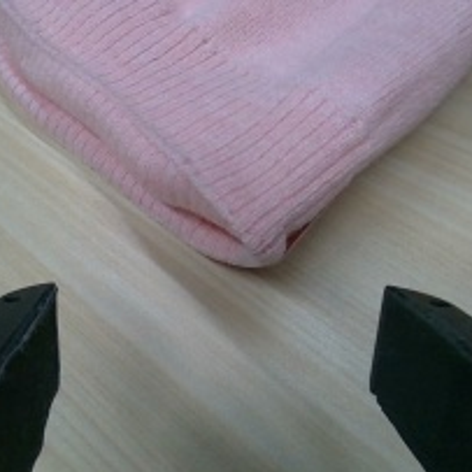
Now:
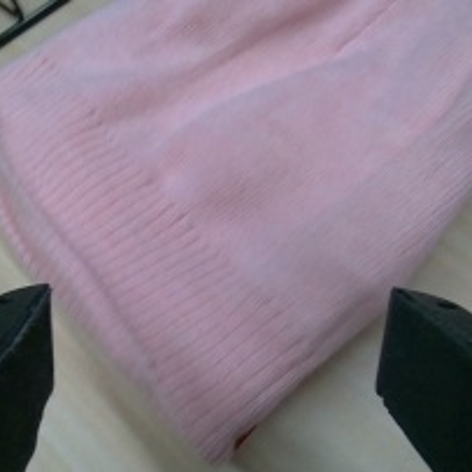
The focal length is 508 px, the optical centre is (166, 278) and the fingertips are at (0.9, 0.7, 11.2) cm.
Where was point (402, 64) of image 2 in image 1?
out of view
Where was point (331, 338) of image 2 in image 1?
[388, 120]
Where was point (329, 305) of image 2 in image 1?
[382, 85]
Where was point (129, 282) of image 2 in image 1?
[154, 100]
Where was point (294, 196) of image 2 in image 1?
[326, 14]
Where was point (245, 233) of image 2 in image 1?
[276, 54]
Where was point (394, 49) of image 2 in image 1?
out of view
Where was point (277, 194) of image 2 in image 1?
[308, 13]
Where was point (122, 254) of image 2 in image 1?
[143, 78]
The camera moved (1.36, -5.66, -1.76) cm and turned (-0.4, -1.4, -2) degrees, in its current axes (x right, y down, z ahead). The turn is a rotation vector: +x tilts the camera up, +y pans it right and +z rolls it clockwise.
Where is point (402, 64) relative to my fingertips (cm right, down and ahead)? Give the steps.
Match in image 1: out of view, so can't triangulate
Depth by eye: about 19.5 cm
Right of the camera: about 9.2 cm
Down from the camera: about -8.3 cm
Offset = (right, down, depth) - fingertips = (9.2, -8.3, 19.5) - (0.9, 0.7, 11.2) = (8.3, -9.0, 8.3) cm
Is that point where the fingertips would close? no
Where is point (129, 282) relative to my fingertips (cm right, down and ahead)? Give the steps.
Match in image 1: (154, 100)
Lens distortion: small
Without the rotation = (154, 100) rotated by (0.4, 1.4, 2) degrees = (173, 96)
Parallax in y = 96 - 282 = -186 px
Pixels from centre = 96 - 278 = -182 px
Depth = (focal length * move down - pixels from centre * move ahead) / parallax = (508 * (-5.66) - (-182) * (-1.76)) / (-186) = (-2875.28 - 320.32) / (-186) = -3195.6 / (-186) = 17.2 cm
Right of the camera = (x - centre x) * depth / focal length = (129 - 166) * 17.2 / 508 = -1.3 cm
Down from the camera = (y - centre y) * depth / focal length = (282 - 278) * 17.2 / 508 = 0.1 cm
Offset = (right, down, depth) - fingertips = (-1.3, 0.1, 17.2) - (0.9, 0.7, 11.2) = (-2.2, -0.6, 6.0) cm
Is that point where the fingertips would close? no
